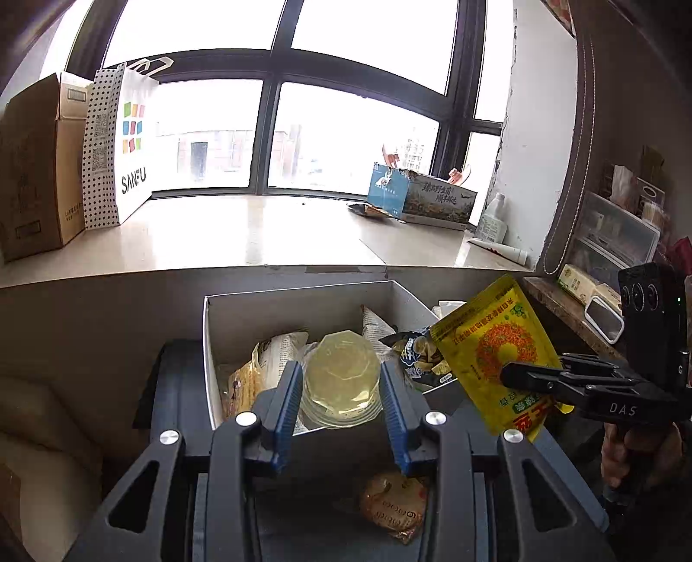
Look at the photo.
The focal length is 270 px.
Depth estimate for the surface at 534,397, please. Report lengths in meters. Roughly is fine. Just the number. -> 0.15
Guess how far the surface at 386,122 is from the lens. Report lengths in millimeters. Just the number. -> 838
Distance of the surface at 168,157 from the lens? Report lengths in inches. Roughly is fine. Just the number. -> 26
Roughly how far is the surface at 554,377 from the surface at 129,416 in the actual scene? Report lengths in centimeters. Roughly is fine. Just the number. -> 72
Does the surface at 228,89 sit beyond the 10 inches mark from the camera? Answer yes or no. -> yes
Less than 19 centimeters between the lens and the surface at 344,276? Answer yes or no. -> no
